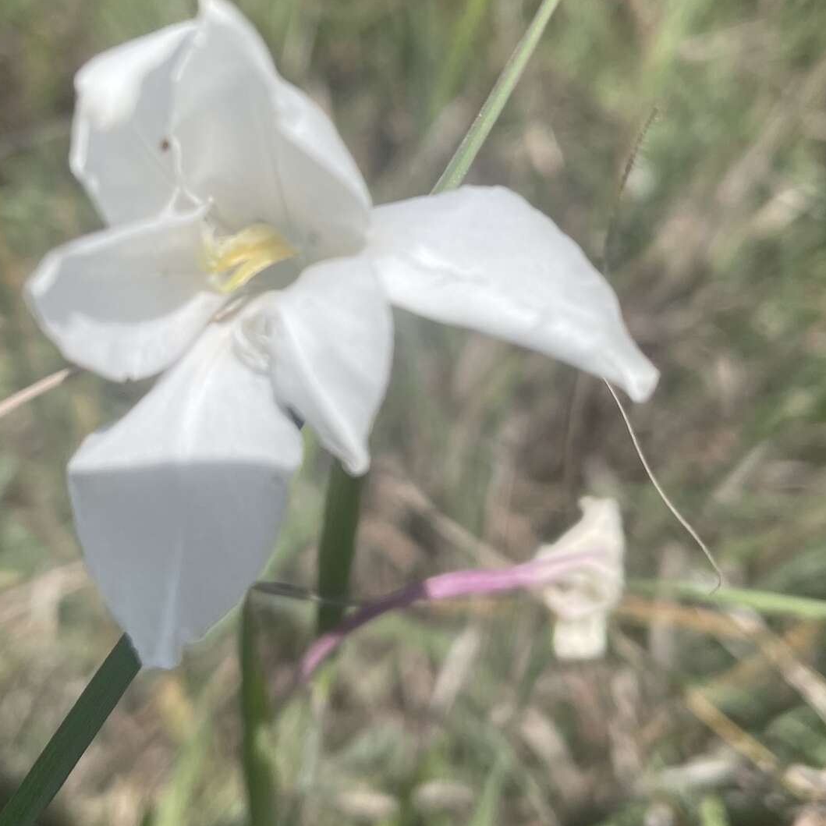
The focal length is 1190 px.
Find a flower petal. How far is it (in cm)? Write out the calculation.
Location: (183, 498)
Endpoints: (136, 650), (228, 328)
Size in the image = sqrt((228 - 136)**2 + (650 - 328)**2) = 335 px
Real size ~ 3.8 cm
Distance from the camera = focal length * real size / size in the image = 1190 * 3.8 / 335 = 13.5 cm
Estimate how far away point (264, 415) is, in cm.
14.3
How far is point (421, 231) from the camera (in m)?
0.136
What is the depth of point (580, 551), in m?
0.168
